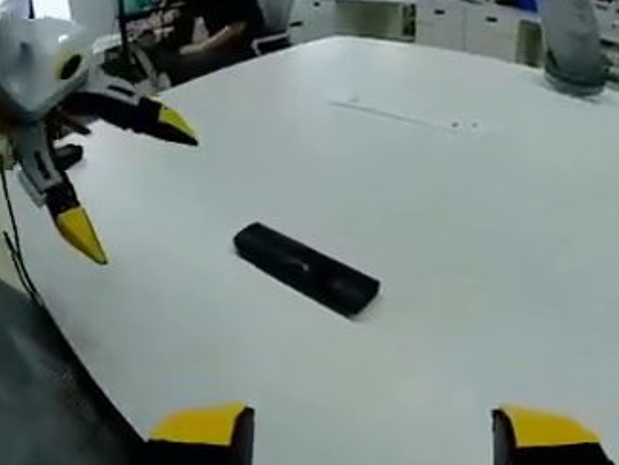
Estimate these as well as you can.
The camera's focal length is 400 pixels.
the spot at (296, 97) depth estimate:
30.1 in
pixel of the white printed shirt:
White printed shirt not found
